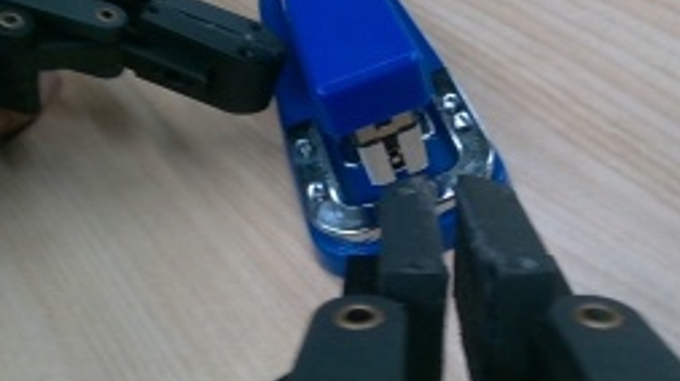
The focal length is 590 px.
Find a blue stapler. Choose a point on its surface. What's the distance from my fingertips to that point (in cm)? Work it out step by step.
Where the fingertips would meet: at (442, 240), depth ≈ 11.2 cm
Blue stapler: at (374, 114), depth ≈ 13.6 cm
Ahead = object depth − fingertip depth = 13.6 − 11.2 = 2.4 cm
Right of the fingertips ≈ -1.4 cm
Down from the fingertips ≈ -2.8 cm
Total distance = √(ahead² + right² + down²) = √(2.4² + (-1.4)² + (-2.8)²) = 3.9 cm
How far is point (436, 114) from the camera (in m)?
0.169
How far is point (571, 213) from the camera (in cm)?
15.8
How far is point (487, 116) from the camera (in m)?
0.184
